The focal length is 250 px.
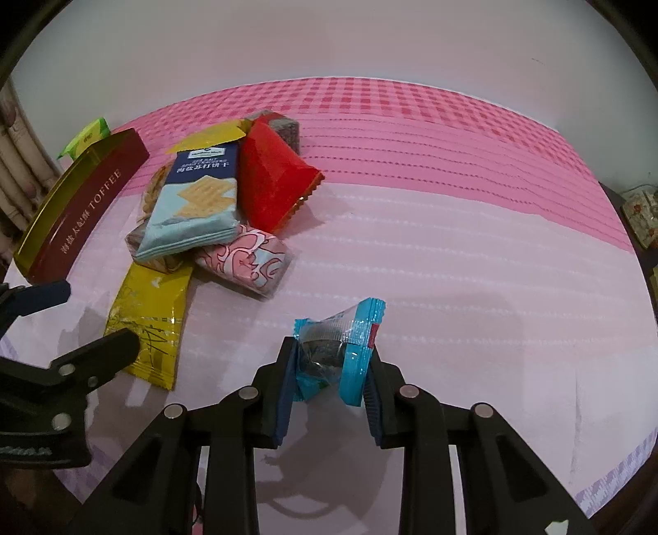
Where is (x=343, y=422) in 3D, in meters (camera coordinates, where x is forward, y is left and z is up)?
(0.111, -0.008, -0.070)

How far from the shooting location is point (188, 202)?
12.7 cm

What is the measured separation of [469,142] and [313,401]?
0.290 m

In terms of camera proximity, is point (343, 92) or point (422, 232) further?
point (343, 92)

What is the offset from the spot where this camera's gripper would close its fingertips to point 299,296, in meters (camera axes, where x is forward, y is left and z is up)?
(0.015, 0.017, 0.027)

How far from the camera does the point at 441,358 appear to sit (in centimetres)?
12.2

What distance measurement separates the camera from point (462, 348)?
0.124 metres

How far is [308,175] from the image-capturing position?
137mm

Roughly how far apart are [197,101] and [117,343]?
1.543ft

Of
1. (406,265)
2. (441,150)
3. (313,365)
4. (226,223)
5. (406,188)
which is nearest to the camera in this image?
(313,365)

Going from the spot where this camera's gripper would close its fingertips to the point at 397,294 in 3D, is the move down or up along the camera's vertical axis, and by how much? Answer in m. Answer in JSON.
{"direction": "up", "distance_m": 0.028}

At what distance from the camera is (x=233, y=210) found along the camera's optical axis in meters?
0.130

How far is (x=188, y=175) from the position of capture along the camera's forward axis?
5.64 inches

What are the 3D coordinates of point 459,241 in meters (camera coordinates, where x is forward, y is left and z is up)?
(0.158, -0.092, 0.026)

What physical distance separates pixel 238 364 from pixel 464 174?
23.4 cm

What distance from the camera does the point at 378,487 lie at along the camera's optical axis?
92 millimetres

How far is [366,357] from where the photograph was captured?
3.71 inches

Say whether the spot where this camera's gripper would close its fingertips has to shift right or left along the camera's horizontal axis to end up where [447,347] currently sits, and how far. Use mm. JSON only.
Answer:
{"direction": "right", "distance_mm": 64}

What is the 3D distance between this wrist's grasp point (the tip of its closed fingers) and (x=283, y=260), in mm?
56

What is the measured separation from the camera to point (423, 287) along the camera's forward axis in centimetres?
14.3

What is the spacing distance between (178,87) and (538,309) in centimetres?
64.4

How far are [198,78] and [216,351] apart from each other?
1.669ft

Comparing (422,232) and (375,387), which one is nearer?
(375,387)

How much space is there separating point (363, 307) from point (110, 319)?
6.46 inches

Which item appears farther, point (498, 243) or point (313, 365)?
point (498, 243)

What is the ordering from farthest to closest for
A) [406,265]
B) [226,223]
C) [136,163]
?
1. [136,163]
2. [406,265]
3. [226,223]

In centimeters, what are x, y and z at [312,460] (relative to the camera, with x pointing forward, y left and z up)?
(10.1, 0.7, -8.9)
